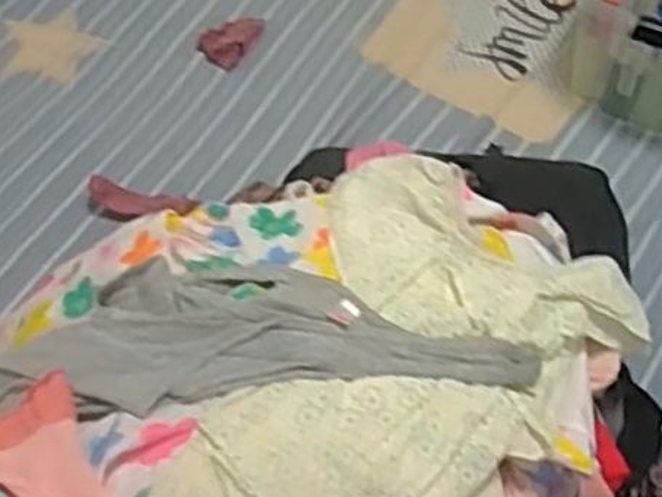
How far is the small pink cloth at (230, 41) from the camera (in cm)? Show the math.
Edges: (196, 43), (257, 43)
Real span ≈ 9.1 cm
Apparent span = 257 − 196 = 61 px
Focal length ≈ 960 px
Distance = focal length × real span ÷ apparent span = 960 × 9.1 ÷ 61 = 143.2 cm
